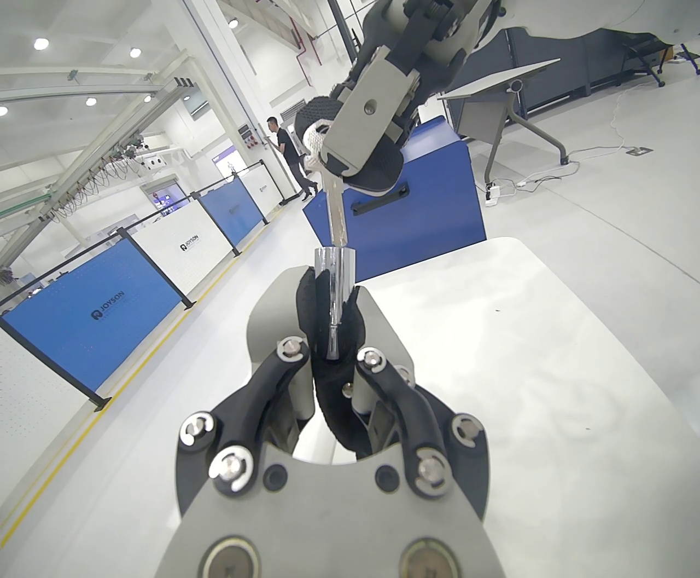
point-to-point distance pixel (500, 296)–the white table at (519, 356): 0.13 m
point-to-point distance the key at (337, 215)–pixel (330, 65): 7.40 m
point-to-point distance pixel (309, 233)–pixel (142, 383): 2.53 m
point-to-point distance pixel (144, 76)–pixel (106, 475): 5.71 m
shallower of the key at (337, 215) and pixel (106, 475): the key at (337, 215)
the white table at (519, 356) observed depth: 0.34 m
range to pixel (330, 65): 5.56 m
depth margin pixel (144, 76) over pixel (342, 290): 3.94 m
